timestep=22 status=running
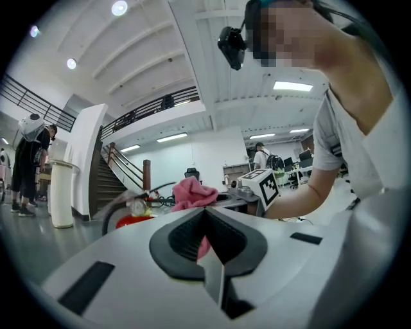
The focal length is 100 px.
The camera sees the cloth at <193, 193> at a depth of 17 centimetres.
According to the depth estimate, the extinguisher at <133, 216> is 16 centimetres from the camera.
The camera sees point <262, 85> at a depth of 174 centimetres.
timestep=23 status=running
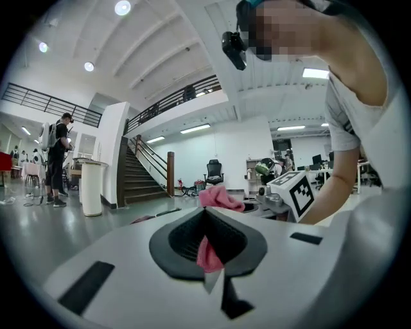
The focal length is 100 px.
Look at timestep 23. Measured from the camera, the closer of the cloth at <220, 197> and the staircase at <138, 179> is the cloth.
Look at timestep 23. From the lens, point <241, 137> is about 296 centimetres away.
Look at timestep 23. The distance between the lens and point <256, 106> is 239 centimetres.
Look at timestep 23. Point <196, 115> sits 255 centimetres from the camera.
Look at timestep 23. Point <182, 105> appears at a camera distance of 248 centimetres.
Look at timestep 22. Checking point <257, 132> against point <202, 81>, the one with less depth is point <202, 81>.
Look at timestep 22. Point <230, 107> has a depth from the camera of 225 centimetres.
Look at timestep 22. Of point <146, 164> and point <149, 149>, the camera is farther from point <149, 149>.
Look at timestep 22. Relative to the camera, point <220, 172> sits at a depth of 305 centimetres.
